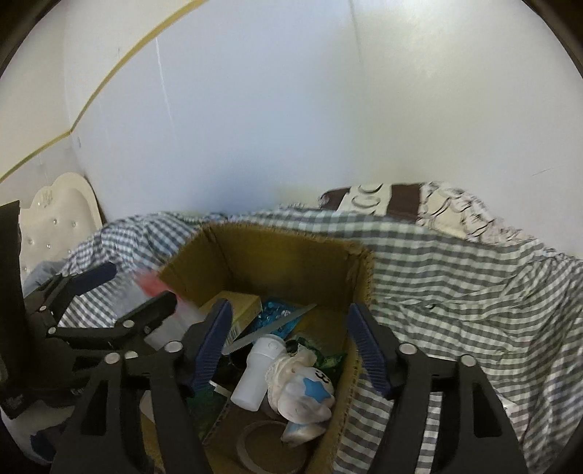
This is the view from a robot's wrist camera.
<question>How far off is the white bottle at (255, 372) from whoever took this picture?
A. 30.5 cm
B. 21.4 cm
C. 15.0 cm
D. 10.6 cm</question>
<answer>B. 21.4 cm</answer>
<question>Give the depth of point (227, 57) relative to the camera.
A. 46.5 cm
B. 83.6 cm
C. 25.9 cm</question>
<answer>C. 25.9 cm</answer>
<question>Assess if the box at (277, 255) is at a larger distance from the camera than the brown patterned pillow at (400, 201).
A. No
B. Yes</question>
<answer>B. Yes</answer>
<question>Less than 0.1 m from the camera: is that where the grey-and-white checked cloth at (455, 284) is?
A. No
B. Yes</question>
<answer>A. No</answer>
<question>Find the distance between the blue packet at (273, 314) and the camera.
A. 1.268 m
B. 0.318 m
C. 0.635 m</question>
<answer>B. 0.318 m</answer>
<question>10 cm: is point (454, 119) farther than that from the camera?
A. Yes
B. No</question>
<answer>A. Yes</answer>
